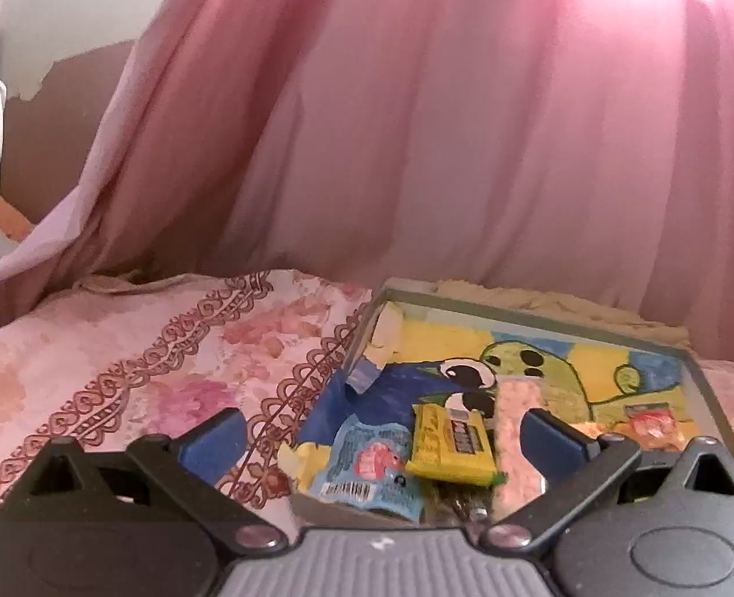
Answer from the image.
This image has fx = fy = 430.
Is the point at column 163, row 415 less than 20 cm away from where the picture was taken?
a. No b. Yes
a
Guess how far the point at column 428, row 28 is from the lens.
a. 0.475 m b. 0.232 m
a
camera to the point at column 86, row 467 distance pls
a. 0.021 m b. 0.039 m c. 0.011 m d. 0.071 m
d
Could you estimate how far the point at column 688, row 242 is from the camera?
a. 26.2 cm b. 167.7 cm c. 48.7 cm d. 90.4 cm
c
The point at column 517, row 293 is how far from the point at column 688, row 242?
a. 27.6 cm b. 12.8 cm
a
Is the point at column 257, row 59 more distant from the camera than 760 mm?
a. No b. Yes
a
